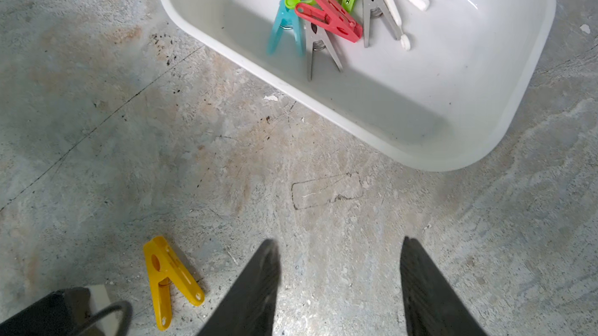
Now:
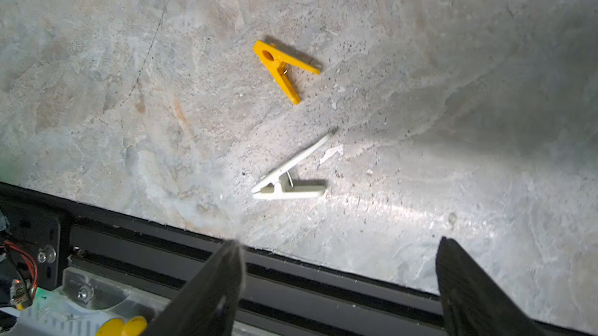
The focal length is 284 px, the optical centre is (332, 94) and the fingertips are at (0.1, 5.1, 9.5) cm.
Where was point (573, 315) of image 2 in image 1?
out of view
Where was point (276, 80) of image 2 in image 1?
[153, 293]
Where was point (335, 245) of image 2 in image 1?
out of view
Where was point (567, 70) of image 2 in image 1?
out of view
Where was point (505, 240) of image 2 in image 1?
out of view
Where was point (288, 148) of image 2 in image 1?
out of view
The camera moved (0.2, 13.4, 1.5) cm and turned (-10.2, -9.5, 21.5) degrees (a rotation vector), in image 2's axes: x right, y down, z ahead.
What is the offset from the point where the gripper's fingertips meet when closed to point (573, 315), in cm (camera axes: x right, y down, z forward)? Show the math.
Match in image 1: out of view, so can't triangulate
Depth ≈ 18.9 cm
Right of the camera ≈ 16.0 cm
Down from the camera ≈ 13.8 cm
Offset = (right, down, depth) − fingertips = (16.0, 13.8, 18.9) − (0.1, 5.1, 9.5) = (15.9, 8.7, 9.4) cm
Between the fingers? no
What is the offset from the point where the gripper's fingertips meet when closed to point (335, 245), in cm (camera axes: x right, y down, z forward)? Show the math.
Match in image 1: out of view, so can't triangulate
Depth ≈ 22.2 cm
Right of the camera ≈ 0.2 cm
Down from the camera ≈ 11.0 cm
Offset = (right, down, depth) − fingertips = (0.2, 11.0, 22.2) − (0.1, 5.1, 9.5) = (0.1, 5.9, 12.7) cm
Between the fingers? no
